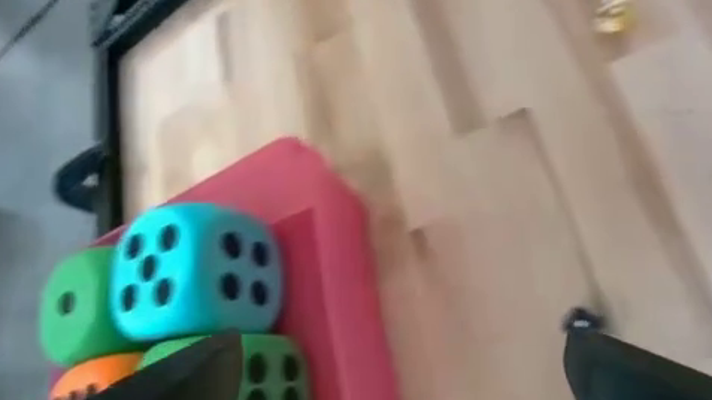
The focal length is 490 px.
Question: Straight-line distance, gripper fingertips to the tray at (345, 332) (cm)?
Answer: ~13.2 centimeters

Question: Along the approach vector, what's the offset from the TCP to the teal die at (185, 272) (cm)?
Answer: ~15.8 centimeters

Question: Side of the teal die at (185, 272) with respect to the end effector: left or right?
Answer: Left

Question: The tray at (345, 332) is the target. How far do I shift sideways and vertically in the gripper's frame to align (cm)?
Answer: Left: 1.9 centimeters, down: 5.9 centimeters

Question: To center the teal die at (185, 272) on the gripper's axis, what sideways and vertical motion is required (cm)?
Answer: Left: 11.0 centimeters, down: 4.4 centimeters

